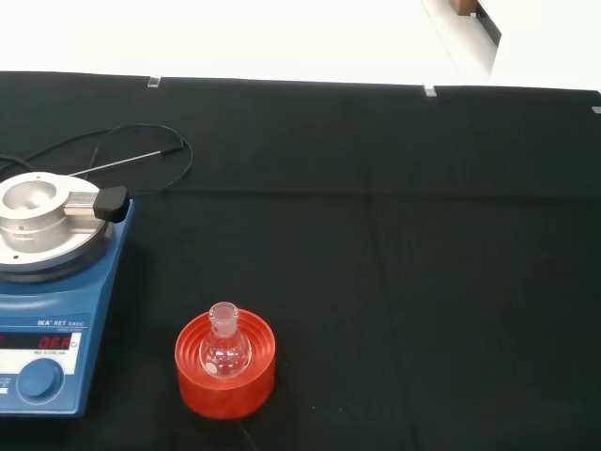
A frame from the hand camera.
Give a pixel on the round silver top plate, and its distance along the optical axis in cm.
column 58, row 252, 56.5 centimeters

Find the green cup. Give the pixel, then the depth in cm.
I don't see a green cup.

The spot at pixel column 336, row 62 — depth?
I'd say 125.4 centimeters.

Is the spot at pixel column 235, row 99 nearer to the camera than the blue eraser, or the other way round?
I can't see the blue eraser here.

